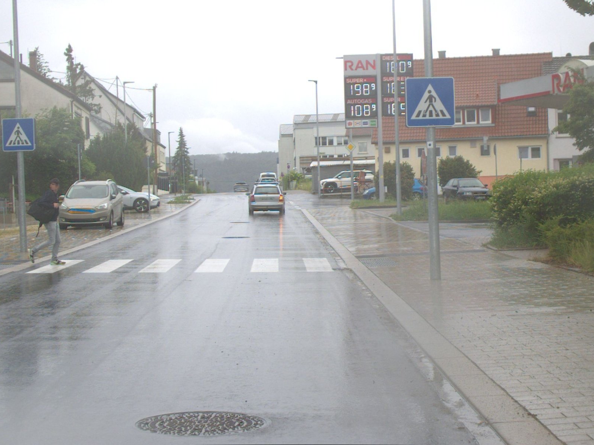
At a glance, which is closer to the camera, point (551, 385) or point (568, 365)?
point (551, 385)

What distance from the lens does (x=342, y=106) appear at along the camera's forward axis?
63.9 ft

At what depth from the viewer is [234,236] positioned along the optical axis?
764 inches

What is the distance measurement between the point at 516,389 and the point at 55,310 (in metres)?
21.7

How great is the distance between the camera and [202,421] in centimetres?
838

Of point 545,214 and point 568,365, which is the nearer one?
point 568,365

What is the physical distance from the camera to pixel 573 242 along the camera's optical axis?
21514 mm

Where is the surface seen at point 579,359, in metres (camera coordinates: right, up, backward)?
(2.37, -1.14, -10.67)

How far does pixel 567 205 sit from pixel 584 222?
1.64 ft

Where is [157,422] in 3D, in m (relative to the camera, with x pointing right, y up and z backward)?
(-0.90, -1.29, -8.24)

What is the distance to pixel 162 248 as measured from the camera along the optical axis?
29942 mm

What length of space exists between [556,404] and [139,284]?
2187 cm

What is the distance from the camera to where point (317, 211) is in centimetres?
1947

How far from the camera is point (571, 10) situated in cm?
1886

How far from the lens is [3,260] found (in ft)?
83.7

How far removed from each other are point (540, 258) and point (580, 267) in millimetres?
2652

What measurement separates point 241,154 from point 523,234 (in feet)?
29.9

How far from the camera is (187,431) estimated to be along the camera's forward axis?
7.96 metres

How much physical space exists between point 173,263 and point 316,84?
6.37 m

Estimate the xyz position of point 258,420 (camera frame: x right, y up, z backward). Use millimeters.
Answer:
(-254, -1288, -8317)

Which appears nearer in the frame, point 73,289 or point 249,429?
point 249,429

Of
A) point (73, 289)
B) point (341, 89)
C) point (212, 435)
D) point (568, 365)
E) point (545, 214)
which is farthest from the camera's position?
point (73, 289)

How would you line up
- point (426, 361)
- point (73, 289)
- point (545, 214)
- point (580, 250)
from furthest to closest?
1. point (73, 289)
2. point (545, 214)
3. point (580, 250)
4. point (426, 361)
